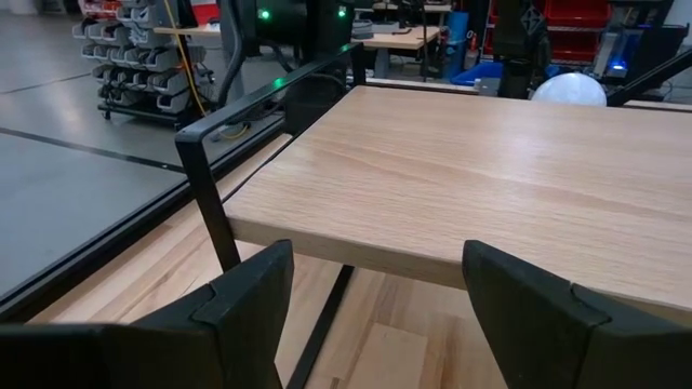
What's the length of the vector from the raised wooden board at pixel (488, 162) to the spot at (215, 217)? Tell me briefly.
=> Straight line: 13.6 centimetres.
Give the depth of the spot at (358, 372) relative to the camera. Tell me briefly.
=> The depth is 23.6 centimetres.
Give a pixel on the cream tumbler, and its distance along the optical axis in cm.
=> I can't answer that: there isn't a cream tumbler in the photo.
